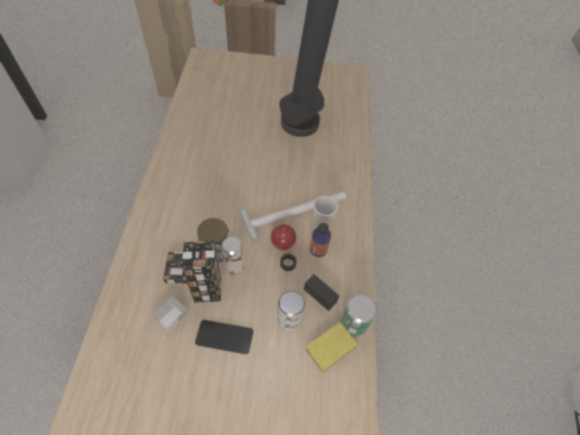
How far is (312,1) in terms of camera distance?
1.099 meters

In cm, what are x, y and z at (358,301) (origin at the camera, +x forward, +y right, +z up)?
(104.1, 17.0, -20.9)

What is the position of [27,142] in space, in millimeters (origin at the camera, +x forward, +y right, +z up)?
(2284, -1432, 408)

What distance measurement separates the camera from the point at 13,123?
7.065 ft

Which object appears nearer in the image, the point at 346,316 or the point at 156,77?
the point at 346,316

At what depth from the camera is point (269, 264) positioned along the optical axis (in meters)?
1.208

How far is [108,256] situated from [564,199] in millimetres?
2608

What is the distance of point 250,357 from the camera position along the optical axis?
1.059 metres

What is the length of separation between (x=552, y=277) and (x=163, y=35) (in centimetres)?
253.0

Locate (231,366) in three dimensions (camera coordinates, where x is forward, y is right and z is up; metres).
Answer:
(1.044, -0.146, -0.372)

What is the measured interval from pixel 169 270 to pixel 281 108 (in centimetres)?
68.1

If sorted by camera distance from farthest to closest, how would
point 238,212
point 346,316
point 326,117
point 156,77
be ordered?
point 156,77 → point 326,117 → point 238,212 → point 346,316

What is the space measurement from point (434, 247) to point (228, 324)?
1507 millimetres

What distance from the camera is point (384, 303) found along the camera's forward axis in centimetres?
207.1

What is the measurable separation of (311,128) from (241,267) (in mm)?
591

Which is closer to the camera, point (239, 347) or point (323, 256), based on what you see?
point (239, 347)

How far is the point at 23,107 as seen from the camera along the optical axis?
221.6 centimetres

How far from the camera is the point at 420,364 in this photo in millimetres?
1912

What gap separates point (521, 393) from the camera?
6.120 feet

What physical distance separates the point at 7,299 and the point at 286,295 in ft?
5.395

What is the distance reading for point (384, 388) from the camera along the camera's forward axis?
1.847m

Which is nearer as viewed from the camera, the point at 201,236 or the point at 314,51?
the point at 201,236

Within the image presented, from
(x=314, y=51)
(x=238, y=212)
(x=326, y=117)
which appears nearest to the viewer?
(x=314, y=51)
